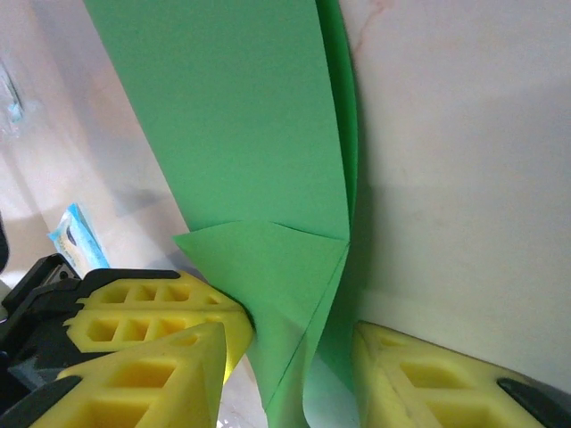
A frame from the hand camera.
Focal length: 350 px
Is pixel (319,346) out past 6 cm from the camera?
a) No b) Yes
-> b
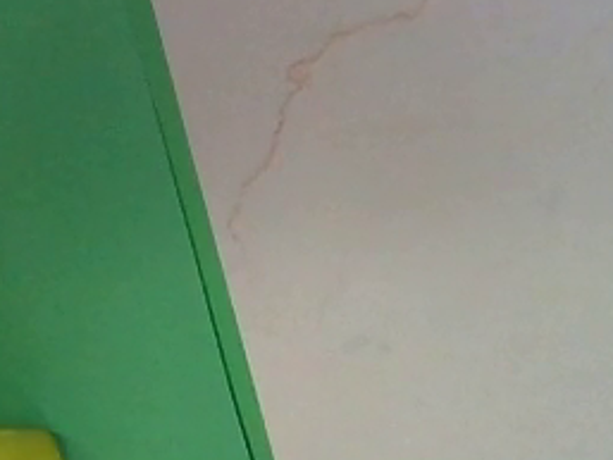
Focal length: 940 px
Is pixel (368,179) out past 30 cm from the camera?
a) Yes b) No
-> b
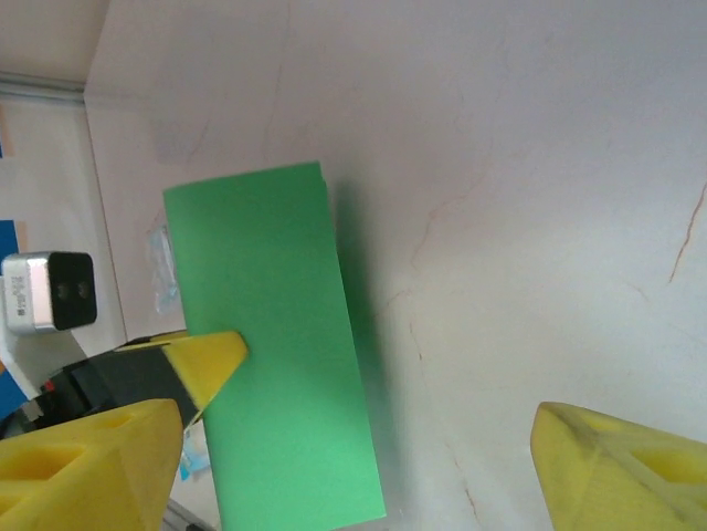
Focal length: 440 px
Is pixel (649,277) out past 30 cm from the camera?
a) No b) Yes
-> a
